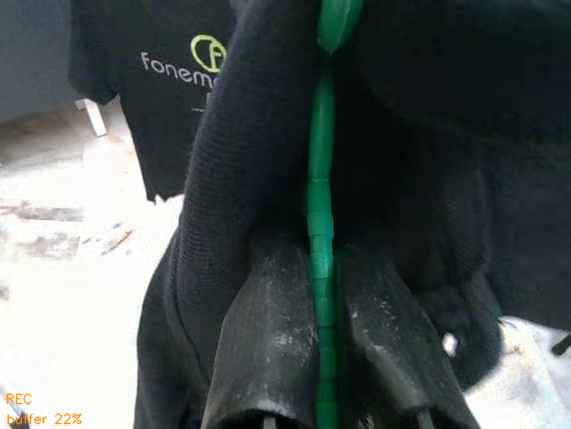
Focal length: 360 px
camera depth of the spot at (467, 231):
0.087 meters
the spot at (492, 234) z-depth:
0.088 meters
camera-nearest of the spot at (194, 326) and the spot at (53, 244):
the spot at (194, 326)
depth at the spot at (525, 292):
0.094 meters
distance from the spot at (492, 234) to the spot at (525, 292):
0.021 meters
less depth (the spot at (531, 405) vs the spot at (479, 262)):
the spot at (479, 262)
